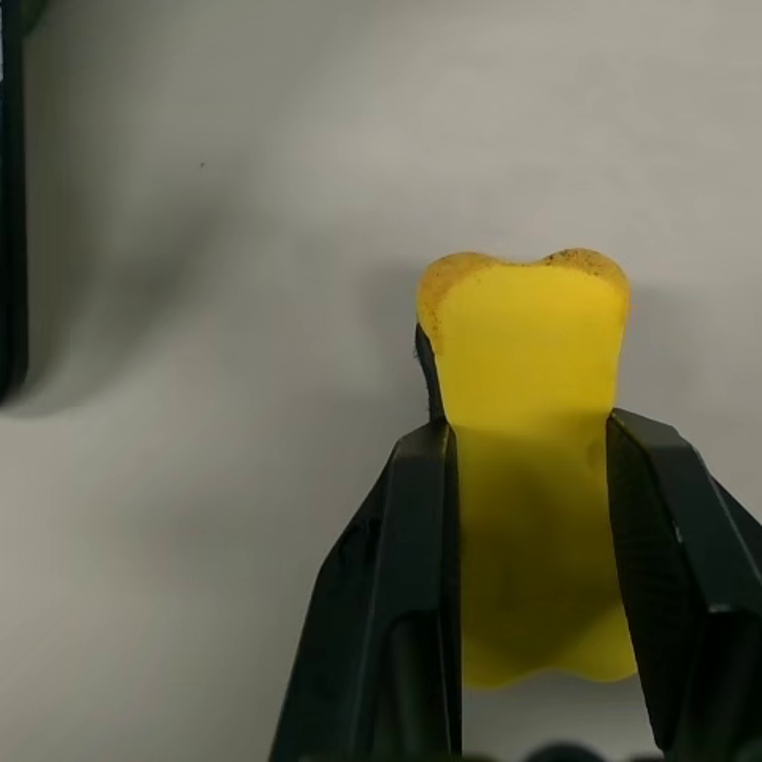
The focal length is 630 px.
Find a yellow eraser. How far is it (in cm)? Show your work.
Location: (527, 357)
Edge pixels: (522, 264), (535, 671)
Span in the image = √((535 − 522)² + (671 − 264)²) = 407 px
Real span ≈ 6.1 cm
Depth = focal length × real span / span in the image = 630 × 6.1 / 407 = 9.4 cm
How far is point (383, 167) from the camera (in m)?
0.134
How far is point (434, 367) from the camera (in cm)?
9.8
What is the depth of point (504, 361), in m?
0.094
